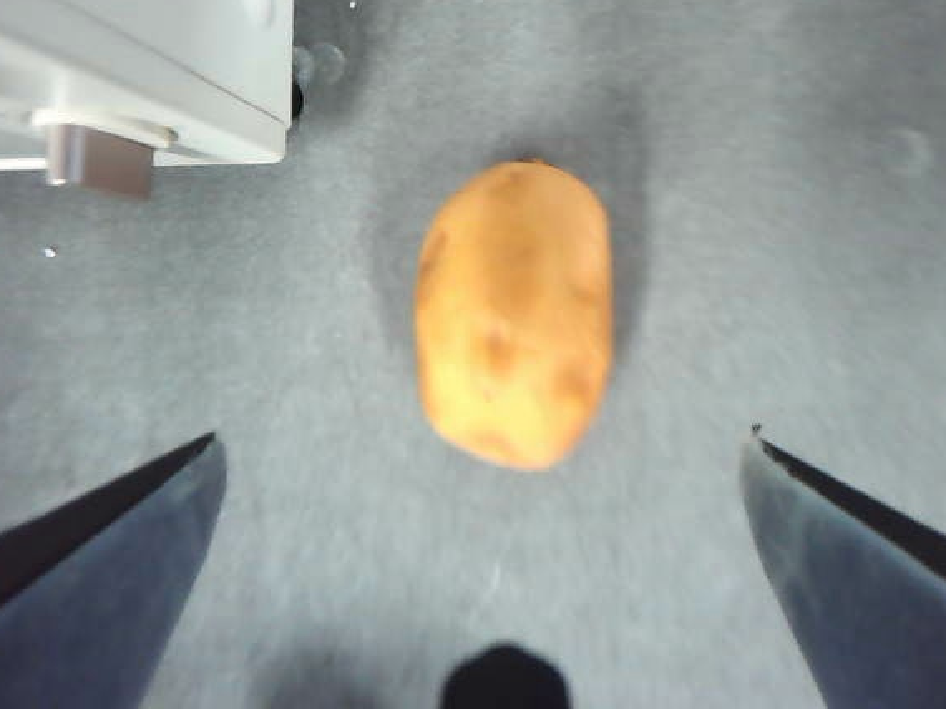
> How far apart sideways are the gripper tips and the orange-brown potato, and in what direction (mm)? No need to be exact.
right by 6
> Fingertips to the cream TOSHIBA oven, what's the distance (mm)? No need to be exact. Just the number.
129
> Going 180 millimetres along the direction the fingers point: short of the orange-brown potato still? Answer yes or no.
no
